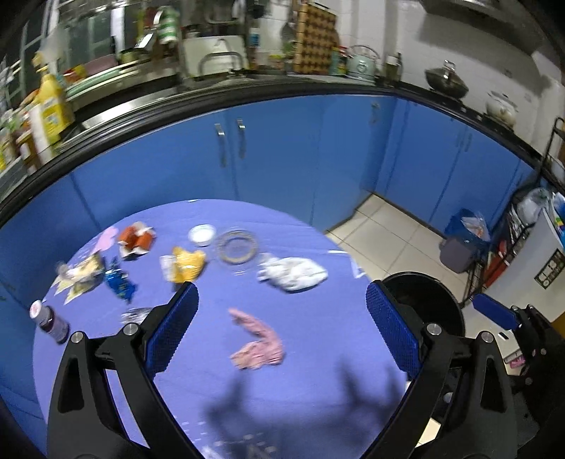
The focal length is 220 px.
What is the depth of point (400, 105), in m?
0.976
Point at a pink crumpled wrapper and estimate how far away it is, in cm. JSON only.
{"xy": [259, 343], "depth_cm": 20.0}
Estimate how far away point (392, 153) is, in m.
1.179
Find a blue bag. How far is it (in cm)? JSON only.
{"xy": [456, 225], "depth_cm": 89.0}
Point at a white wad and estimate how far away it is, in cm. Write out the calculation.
Location: (293, 274)
Endpoints: (258, 270), (326, 278)
Size in pixels = sqrt((326 - 258)^2 + (278 - 270)^2) = 68 px
Physical size: about 8.8 cm
Depth = focal length * physical size / size in pixels = 220 * 8.8 / 68 = 28.5 cm
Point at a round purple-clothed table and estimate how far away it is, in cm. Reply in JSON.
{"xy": [311, 381], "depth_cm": 18.3}
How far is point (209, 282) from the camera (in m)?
0.274
